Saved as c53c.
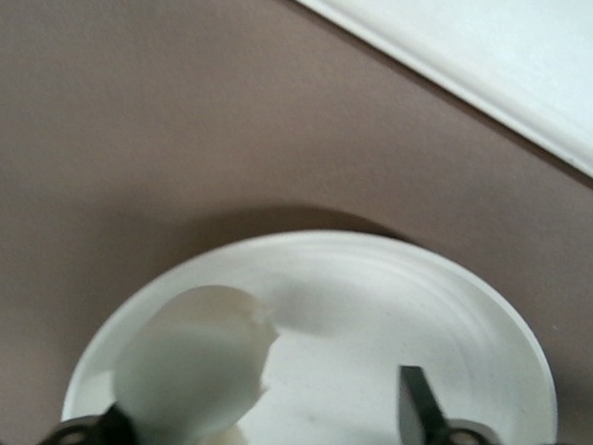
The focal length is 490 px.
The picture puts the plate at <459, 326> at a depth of 197 millimetres.
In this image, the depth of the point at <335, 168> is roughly 179 millimetres.
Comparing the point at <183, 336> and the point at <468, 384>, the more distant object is the point at <468, 384>.
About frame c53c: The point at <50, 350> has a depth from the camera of 203 millimetres.
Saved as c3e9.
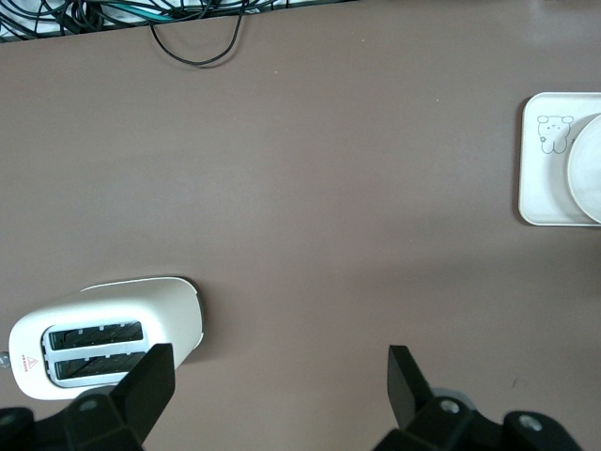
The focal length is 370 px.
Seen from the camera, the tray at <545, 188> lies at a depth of 616 millimetres.
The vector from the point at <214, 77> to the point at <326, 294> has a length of 417 millimetres.
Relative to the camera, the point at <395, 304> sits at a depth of 634 millimetres.
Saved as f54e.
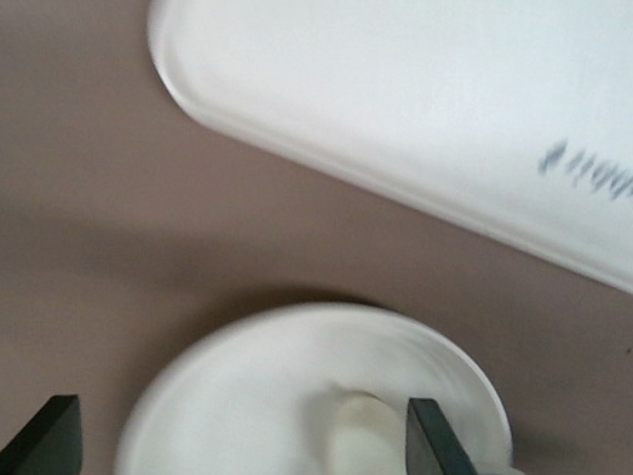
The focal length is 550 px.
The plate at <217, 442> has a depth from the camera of 292 millimetres.
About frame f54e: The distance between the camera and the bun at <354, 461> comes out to 309 millimetres.
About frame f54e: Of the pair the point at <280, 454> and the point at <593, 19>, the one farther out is the point at <280, 454>.
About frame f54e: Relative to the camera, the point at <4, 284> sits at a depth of 252 millimetres.
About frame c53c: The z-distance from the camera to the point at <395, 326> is 200 millimetres.
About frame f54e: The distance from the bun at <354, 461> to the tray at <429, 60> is 213 millimetres.
